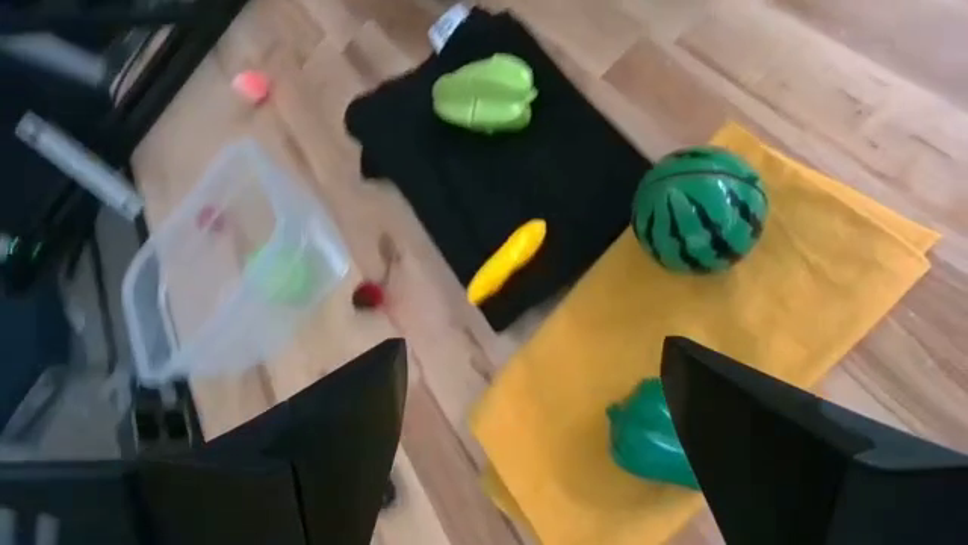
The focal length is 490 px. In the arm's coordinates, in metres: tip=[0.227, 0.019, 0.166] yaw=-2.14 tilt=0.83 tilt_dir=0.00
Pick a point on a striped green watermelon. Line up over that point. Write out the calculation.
Striped green watermelon: at (701, 196)
Where the gripper would land: (688, 400)
Gap right in the picture ≈ 0.026 m
Gap up in the picture ≈ 0.082 m
Picture right, in the arm's axes = (cos(yaw), sin(yaw)) = (cos(-2.14), sin(-2.14)) = (-0.539, -0.842)
Picture up, in the arm's axes = (-sin(yaw), cos(yaw)) = (0.842, -0.539)
Move = gap right · picture right + gap up · picture up = 0.026 · (-0.539, -0.842) + 0.082 · (0.842, -0.539) = (0.055, -0.066) m
Goal = tip + move = (0.227, 0.019) + (0.055, -0.066) = (0.282, -0.047) m
Length of the move = √(0.055² + (-0.066)²) = 0.086 m
Lined up to begin with (within 0.02 m)? 0.086 ≥ 0.02, so no
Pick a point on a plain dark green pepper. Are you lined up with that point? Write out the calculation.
Plain dark green pepper: at (646, 448)
Where the gripper would land: (688, 400)
Gap right in the picture ≈ -0.015 m
Gap up in the picture ≈ -0.024 m
Picture right, in the arm's axes = (cos(yaw), sin(yaw)) = (cos(-2.14), sin(-2.14)) = (-0.539, -0.842)
Picture up, in the arm's axes = (-sin(yaw), cos(yaw)) = (0.842, -0.539)
Move = gap right · picture right + gap up · picture up = -0.015 · (-0.539, -0.842) + (-0.024) · (0.842, -0.539) = (-0.012, 0.026) m
Goal = tip + move = (0.227, 0.019) + (-0.012, 0.026) = (0.215, 0.045) m
Length of the move = √((-0.012)² + 0.026²) = 0.029 m
Lined up (within 0.02 m)? 0.029 ≥ 0.02, so no
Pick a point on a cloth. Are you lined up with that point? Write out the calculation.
Cloth: at (555, 173)
Where the gripper would land: (688, 400)
Gap right in the picture ≈ -0.061 m
Gap up in the picture ≈ 0.142 m
Picture right, in the arm's axes = (cos(yaw), sin(yaw)) = (cos(-2.14), sin(-2.14)) = (-0.539, -0.842)
Picture up, in the arm's axes = (-sin(yaw), cos(yaw)) = (0.842, -0.539)
Move = gap right · picture right + gap up · picture up = -0.061 · (-0.539, -0.842) + 0.142 · (0.842, -0.539) = (0.152, -0.025) m
Goal = tip + move = (0.227, 0.019) + (0.152, -0.025) = (0.379, -0.006) m
Length of the move = √(0.152² + (-0.025)²) = 0.154 m
Lined up (within 0.02 m)? 0.154 ≥ 0.02, so no
